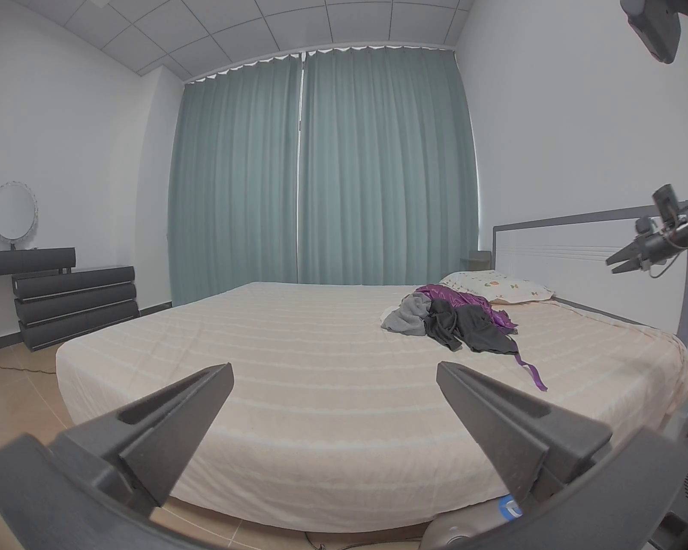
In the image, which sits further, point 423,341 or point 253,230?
point 253,230

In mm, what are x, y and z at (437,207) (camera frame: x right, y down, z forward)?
(854, -603, 1888)

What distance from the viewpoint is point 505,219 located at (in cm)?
143.5

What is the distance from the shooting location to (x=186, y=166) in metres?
2.005

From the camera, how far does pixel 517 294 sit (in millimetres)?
988

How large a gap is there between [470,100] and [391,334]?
233.1cm

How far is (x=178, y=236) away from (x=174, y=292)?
66.4 centimetres

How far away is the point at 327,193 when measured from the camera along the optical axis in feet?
6.368

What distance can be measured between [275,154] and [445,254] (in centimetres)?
188.1

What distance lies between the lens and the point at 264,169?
1955 mm

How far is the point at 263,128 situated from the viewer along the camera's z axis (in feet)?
6.227

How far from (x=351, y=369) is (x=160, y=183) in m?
2.790

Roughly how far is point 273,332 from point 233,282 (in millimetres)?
1664

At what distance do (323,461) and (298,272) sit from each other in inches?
72.60

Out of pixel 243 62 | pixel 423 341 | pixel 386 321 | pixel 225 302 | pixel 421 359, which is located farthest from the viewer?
pixel 243 62

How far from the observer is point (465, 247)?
1.940 meters

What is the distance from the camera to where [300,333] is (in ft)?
2.400

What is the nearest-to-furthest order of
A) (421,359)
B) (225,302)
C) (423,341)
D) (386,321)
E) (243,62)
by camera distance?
(421,359)
(423,341)
(386,321)
(225,302)
(243,62)

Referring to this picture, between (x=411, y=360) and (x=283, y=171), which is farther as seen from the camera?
(x=283, y=171)

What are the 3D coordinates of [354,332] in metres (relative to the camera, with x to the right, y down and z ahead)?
(0.036, 0.197, 0.756)

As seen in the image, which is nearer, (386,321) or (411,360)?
(411,360)

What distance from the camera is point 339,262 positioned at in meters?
2.019

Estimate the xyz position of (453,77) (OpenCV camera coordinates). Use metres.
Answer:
(1.166, -2.019, 1.658)
